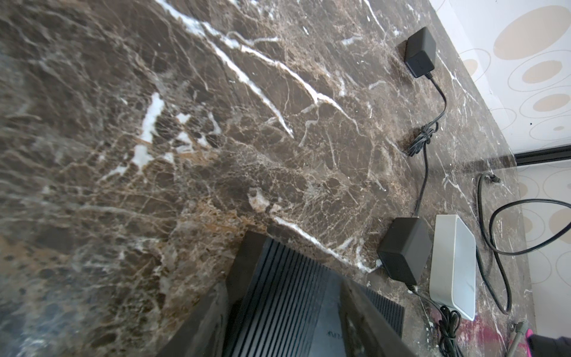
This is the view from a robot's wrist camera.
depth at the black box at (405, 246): 17.8 cm.
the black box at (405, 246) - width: 4.4 cm.
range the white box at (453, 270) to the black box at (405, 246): 11.0 cm.
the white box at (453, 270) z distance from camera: 23.0 cm.
